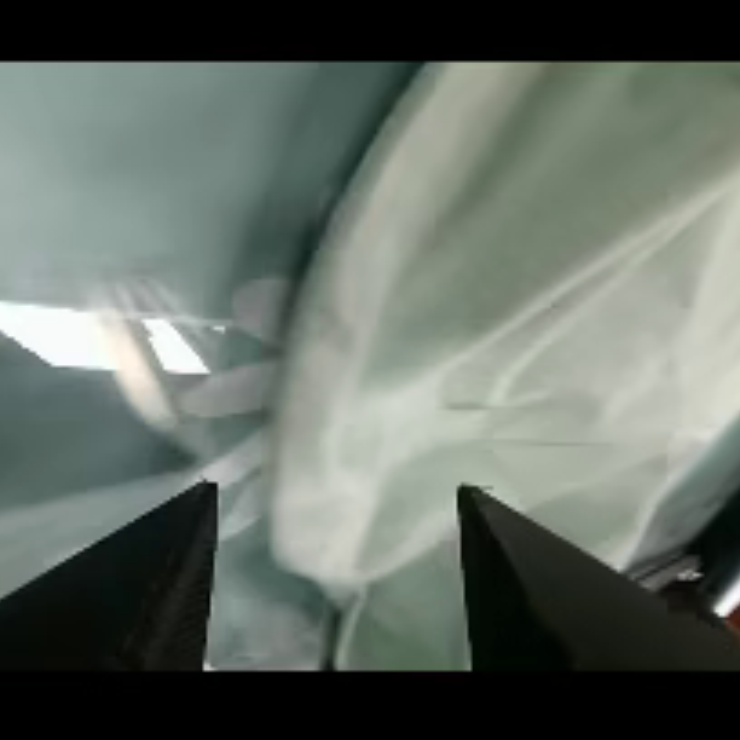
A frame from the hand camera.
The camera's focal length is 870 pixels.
Input: Tell me the distance between the camera and point 48,360. (Unit: millimeters) No need to be exact. Leave out the unit.
Output: 135
Input: how far is it point 520,165 to point 136,400
(Unit: millimeters) No need to be exact. Leave out the unit.
Output: 91
Input: Let me know the depth of point 415,92. (Unit: millimeters) No need to be exact. Leave out the unit.
Output: 148
Input: Where along the depth axis is point 520,165, counting from the camera in millimeters? No need to be exact. Leave out the unit.
Output: 181
Input: What's the z-distance of point 321,183 from the camera in millimeters? No need to be exact. Leave out the unit.
Output: 150
Input: What's the camera's distance to point 16,513 in millimeters? No need to be exact. Leave out the unit.
Output: 151
Input: Find the depth of point 136,400. (Unit: millimeters) No need to be exact. Leave out the unit.
Output: 153
